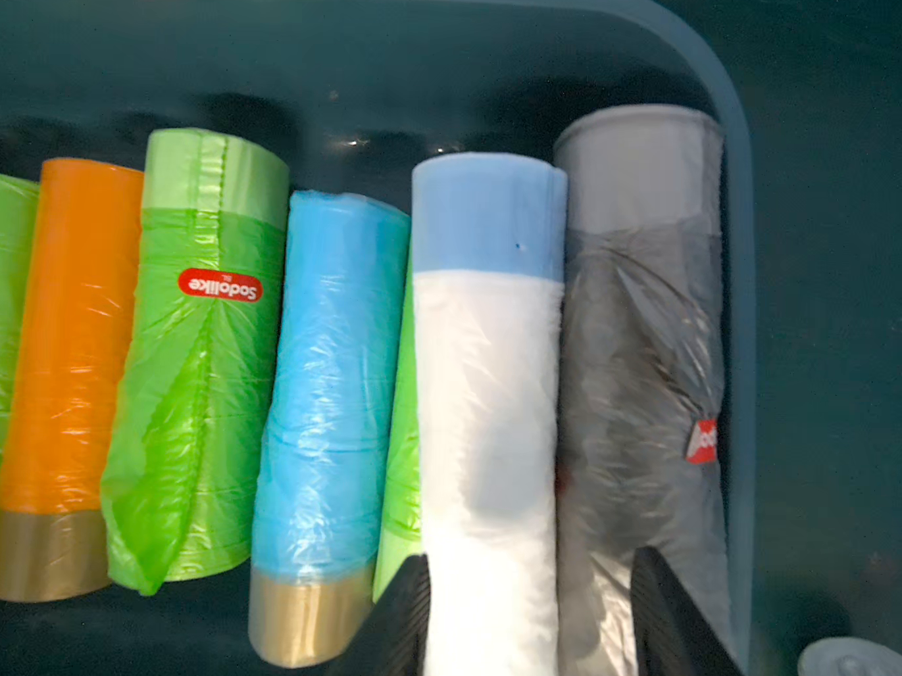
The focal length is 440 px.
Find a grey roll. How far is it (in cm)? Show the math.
Position in the image: (637, 155)
Opposite edges: (560, 416), (718, 414)
Apparent span = √((718 − 560)² + (416 − 414)²) = 158 px
Physical span ≈ 4.0 cm
Distance = focal length × physical span / apparent span = 440 × 4.0 / 158 = 11.1 cm
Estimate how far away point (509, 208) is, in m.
0.114
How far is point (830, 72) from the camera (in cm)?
20.0
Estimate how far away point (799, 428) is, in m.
0.196
